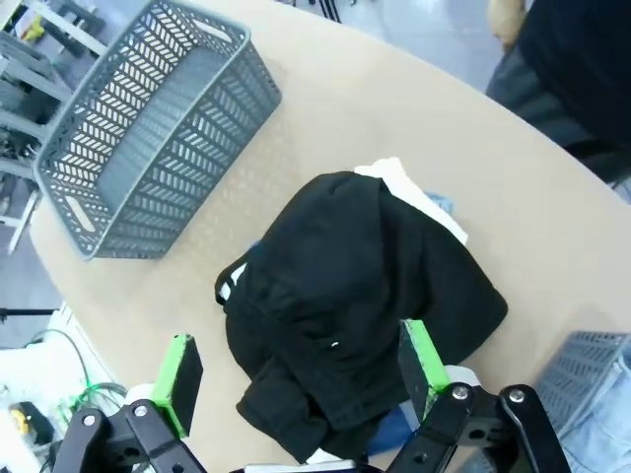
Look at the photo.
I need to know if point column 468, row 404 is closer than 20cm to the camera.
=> Yep.
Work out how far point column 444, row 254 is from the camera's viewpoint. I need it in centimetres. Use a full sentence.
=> In camera coordinates, point column 444, row 254 has a depth of 26.3cm.
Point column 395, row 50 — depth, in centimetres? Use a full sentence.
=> The depth of point column 395, row 50 is 39.4cm.
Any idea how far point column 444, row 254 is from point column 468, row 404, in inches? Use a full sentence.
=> In the real scene, point column 444, row 254 and point column 468, row 404 are separated by 7.5in, point to point.
